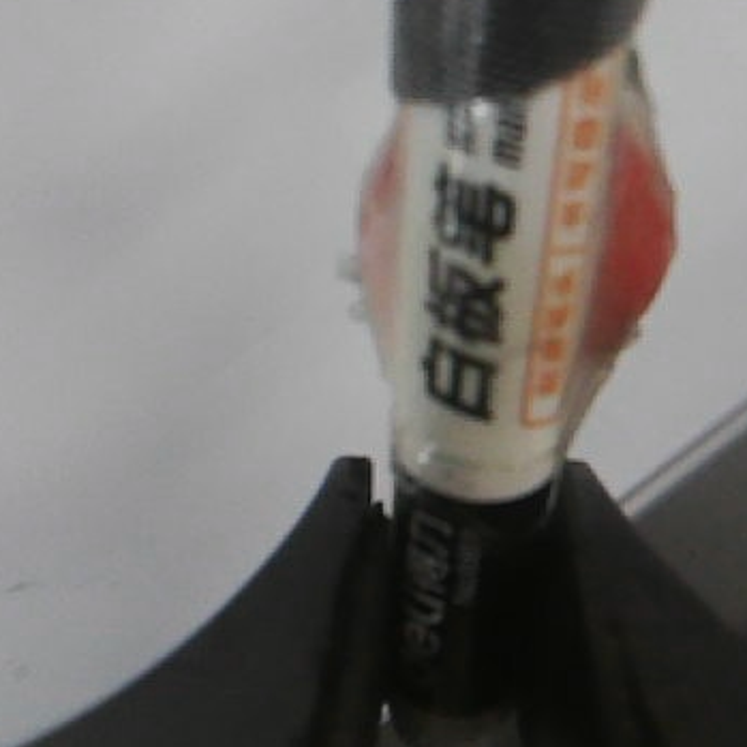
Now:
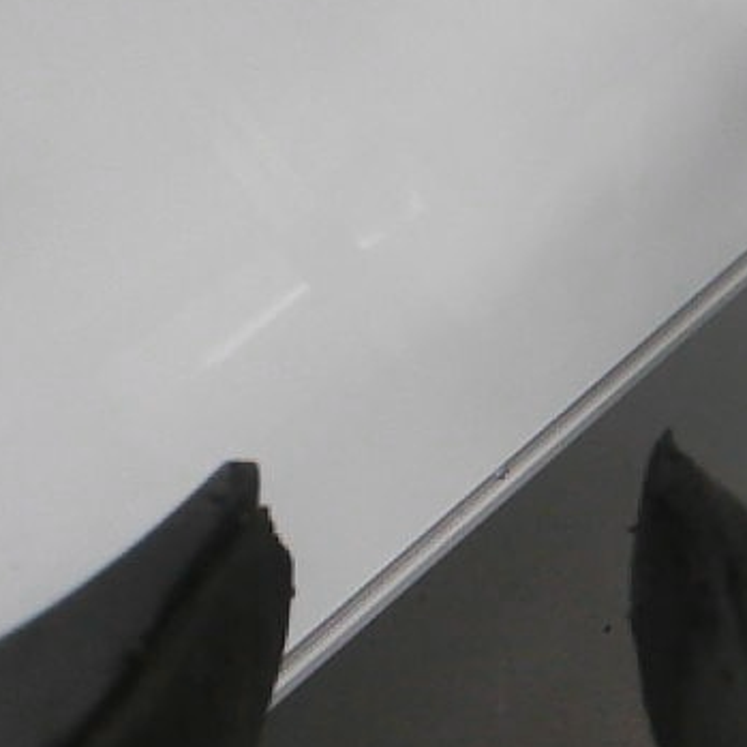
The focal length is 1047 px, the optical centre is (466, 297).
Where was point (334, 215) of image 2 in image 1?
[746, 26]
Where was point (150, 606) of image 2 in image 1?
on the gripper
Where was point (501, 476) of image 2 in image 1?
out of view
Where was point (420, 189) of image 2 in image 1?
out of view
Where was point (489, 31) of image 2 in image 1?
out of view
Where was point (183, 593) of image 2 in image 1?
on the gripper
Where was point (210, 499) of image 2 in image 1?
on the gripper
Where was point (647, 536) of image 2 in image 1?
on the gripper
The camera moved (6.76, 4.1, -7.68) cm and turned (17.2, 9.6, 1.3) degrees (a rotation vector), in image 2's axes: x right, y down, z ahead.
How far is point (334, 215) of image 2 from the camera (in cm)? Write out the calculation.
Match in image 1: (746, 26)
Lens distortion: small
Without the rotation = (746, 26) rotated by (-17.2, -9.6, -1.3) degrees = (555, 346)
Shift in x = 555 - 334 = 221 px
Pixels from centre = 555 - 466 = 89 px
Depth = (focal length · move right - pixels from centre · move ahead) / shift = (1047 · 6.76 - 89 · (-7.68)) / 221 = (7077.72 - (-683.52)) / 221 = 7761.24 / 221 = 35.1 cm
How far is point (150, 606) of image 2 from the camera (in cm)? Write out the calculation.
Match in image 1: it moves with the camera, so can't triangulate
Depth by eye ≈ 8.6 cm
